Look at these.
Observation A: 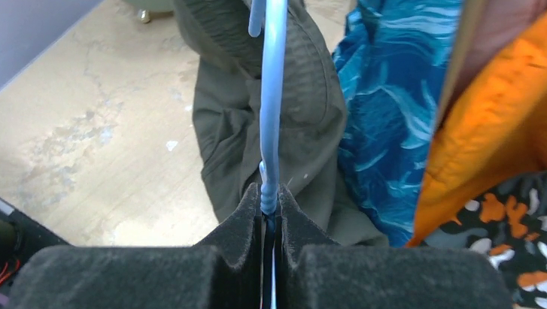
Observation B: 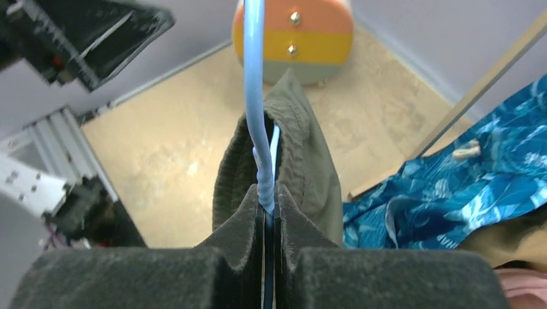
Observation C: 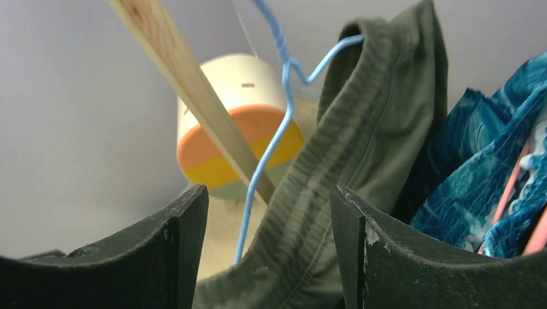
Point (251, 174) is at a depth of 32.8 centimetres.
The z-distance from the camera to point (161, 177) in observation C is 78.6 centimetres.
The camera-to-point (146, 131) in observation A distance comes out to 48.9 centimetres.
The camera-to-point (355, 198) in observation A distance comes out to 35.7 centimetres.
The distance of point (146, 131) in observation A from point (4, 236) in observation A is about 21.3 centimetres.
